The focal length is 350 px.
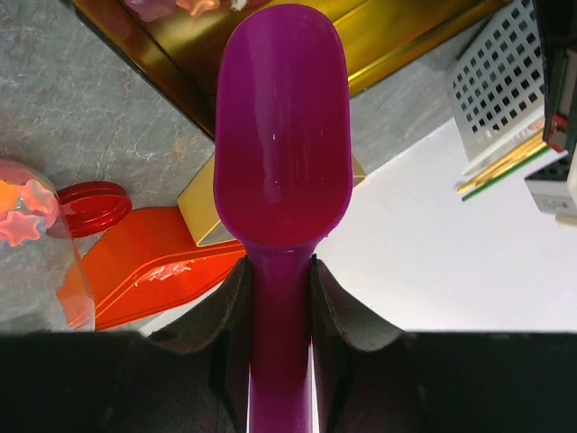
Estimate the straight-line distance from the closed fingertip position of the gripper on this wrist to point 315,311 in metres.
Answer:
0.045

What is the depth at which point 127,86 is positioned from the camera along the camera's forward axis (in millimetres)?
195

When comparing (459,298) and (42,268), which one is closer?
(42,268)

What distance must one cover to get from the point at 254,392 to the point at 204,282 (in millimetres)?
419

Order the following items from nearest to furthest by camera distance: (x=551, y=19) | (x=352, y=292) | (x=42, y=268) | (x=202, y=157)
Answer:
(x=551, y=19)
(x=42, y=268)
(x=202, y=157)
(x=352, y=292)

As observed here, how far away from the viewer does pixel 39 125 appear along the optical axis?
0.190 meters

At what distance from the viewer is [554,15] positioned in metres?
0.148

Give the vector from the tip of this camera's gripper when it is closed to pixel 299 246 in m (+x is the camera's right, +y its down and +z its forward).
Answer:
(0.006, -0.011, -0.031)

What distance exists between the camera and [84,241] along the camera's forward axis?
32.8 cm

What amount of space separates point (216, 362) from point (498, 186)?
584 mm

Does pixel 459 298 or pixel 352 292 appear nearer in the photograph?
pixel 459 298

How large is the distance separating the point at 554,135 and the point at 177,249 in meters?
0.289

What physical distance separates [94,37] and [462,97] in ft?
1.109

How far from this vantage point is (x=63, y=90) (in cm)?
17.8

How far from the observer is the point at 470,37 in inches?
13.36

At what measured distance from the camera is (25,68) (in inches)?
6.25

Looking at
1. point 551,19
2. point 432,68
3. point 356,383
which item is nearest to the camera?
point 356,383

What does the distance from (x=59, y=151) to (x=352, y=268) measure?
0.513 metres

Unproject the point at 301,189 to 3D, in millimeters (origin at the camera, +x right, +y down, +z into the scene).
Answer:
(5, -9, 118)

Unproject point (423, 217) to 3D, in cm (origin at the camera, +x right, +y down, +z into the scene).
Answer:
(22.6, 0.1, 58.3)

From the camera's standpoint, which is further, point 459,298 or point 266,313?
point 459,298

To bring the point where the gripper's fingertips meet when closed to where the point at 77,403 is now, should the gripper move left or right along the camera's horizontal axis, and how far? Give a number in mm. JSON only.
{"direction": "left", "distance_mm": 16}

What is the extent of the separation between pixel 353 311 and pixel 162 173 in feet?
0.801

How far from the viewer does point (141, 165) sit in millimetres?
268

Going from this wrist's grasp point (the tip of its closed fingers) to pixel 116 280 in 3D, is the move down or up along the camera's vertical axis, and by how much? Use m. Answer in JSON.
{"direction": "down", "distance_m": 0.039}

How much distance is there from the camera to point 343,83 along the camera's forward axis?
11.8 centimetres

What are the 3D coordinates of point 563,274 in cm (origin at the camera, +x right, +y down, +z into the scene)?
(39.5, 8.1, 49.6)
